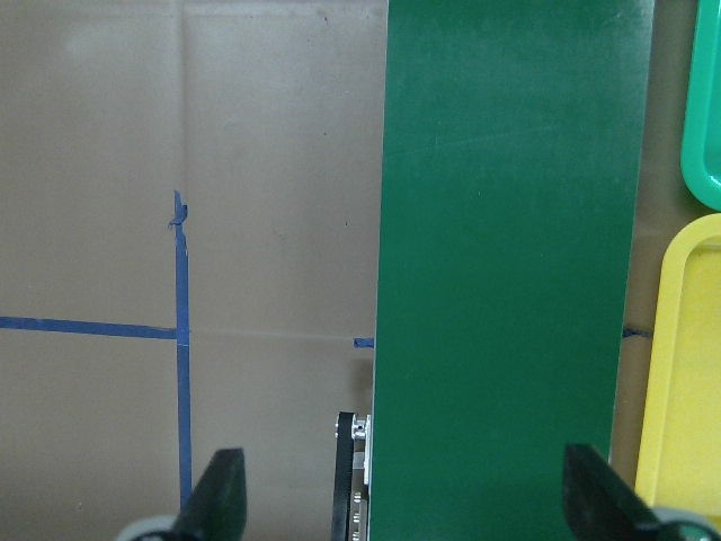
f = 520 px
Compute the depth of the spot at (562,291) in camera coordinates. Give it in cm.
31.3 cm.
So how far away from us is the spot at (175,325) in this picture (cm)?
The camera is 41.9 cm from the spot at (175,325).
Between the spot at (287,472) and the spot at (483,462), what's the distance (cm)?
roughly 17.4 cm
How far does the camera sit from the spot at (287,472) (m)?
0.426 m or so.
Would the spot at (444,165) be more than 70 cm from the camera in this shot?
nope
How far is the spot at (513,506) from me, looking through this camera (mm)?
Estimated at 334 mm.
